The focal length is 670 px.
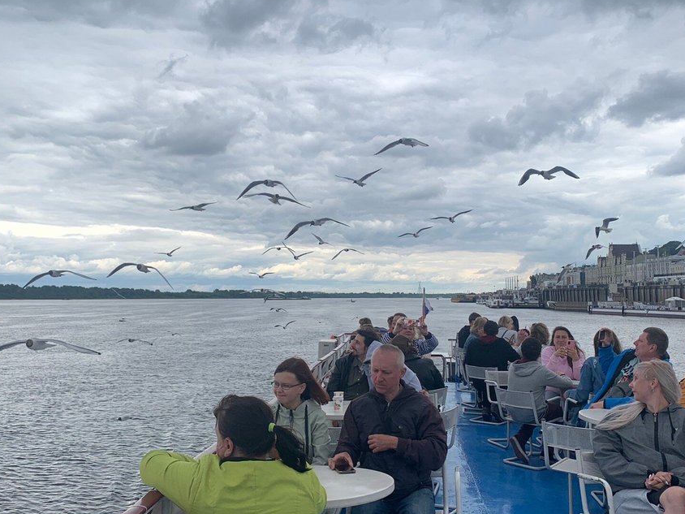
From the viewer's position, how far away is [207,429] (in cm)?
2048

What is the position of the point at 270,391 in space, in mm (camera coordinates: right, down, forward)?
(-3016, 5650, 27842)

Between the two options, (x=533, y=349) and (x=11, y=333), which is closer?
(x=533, y=349)

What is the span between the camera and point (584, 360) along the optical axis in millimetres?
7849

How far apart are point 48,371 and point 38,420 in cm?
1797

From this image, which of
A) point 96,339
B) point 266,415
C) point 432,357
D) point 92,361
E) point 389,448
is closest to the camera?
point 266,415

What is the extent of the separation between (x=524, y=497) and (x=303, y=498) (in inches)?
157

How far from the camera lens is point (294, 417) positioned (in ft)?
14.0

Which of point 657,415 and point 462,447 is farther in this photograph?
point 462,447

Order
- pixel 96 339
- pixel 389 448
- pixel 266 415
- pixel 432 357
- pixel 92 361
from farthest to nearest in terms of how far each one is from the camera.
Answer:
1. pixel 96 339
2. pixel 92 361
3. pixel 432 357
4. pixel 389 448
5. pixel 266 415

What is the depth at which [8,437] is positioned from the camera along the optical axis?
807 inches

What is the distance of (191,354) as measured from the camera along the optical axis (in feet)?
150

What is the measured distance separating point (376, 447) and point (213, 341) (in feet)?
182

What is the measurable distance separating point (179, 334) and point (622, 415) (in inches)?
2567

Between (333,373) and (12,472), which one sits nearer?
(333,373)

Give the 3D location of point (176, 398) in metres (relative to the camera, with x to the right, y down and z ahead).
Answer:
(-6.79, 5.79, 27.05)

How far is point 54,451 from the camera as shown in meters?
18.4

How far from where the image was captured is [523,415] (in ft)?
23.7

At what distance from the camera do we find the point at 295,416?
4269 mm

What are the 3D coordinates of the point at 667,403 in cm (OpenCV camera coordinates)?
(189, 86, 400)

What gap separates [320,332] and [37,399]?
134 ft

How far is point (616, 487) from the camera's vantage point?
4.17 m

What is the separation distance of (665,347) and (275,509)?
4278 millimetres
